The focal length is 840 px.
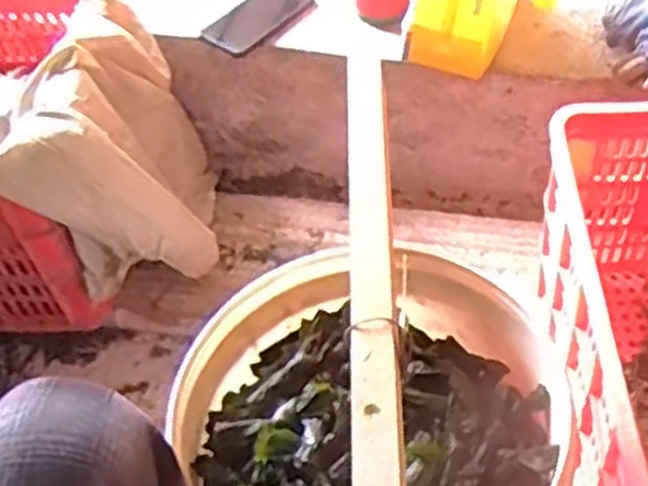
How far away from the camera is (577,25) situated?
1.151 metres

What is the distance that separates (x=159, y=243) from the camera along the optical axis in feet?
3.339

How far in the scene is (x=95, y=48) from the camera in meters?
1.036

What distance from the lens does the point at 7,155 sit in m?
0.937

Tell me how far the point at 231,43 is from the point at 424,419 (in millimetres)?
674

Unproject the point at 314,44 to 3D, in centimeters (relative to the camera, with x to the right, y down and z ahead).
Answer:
(-0.7, -27.0, 116.6)

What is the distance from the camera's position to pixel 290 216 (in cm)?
125.3

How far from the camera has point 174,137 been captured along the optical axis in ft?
3.860

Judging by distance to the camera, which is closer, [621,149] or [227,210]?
[621,149]

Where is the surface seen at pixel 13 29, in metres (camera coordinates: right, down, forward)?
(-0.396, -0.280, 1.194)

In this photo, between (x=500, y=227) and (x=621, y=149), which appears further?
(x=500, y=227)

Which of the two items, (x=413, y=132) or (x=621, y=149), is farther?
(x=413, y=132)

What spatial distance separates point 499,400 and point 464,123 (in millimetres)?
603

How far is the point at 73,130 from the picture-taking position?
947mm

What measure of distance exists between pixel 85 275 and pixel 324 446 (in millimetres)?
531

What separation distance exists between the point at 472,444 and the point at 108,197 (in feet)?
1.657

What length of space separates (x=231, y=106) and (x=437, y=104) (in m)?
0.306

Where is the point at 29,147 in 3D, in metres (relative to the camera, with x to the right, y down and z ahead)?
(-0.294, -0.097, 0.925)

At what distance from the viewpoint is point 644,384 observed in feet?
3.137

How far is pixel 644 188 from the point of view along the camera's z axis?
98.5 cm

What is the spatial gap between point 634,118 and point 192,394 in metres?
0.564
